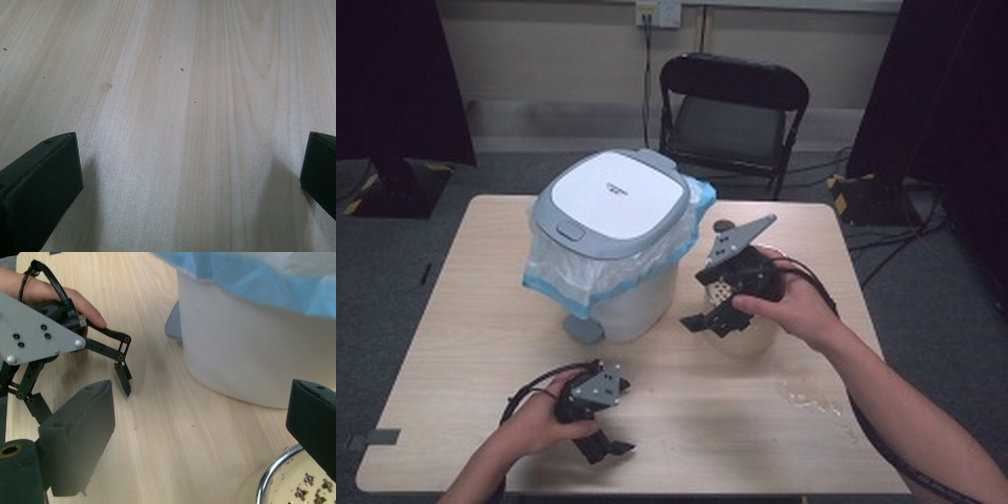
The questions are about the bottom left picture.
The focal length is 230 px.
Could you estimate how far pixel (330, 326) is from the camera (millimetres)? Roughly is fine.
141 millimetres
Which has the larger depth value, pixel (239, 315) or pixel (194, 444)?
Pixel (194, 444)
how far is pixel (239, 315) from pixel (194, 444) in real life
[millimetres] Roughly is fine.
157 millimetres
I want to know how far pixel (253, 421) is from the camera. [millimetres] Roughly is fine.
265 millimetres
Which has more distance from the camera: pixel (35, 278) or pixel (257, 412)?
Pixel (257, 412)
Need depth of pixel (50, 352) from the camera. [millimetres] Roughly is fine.
196 millimetres
